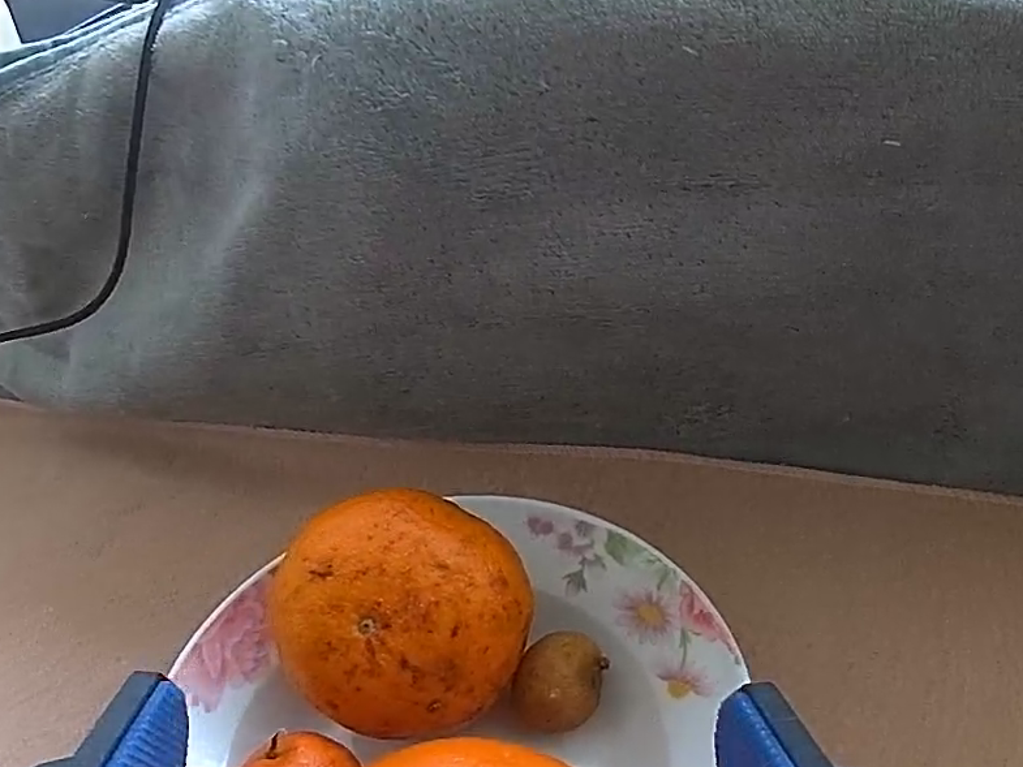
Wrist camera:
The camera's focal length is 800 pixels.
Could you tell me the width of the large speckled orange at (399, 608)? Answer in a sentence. It's about 7.1 centimeters across.
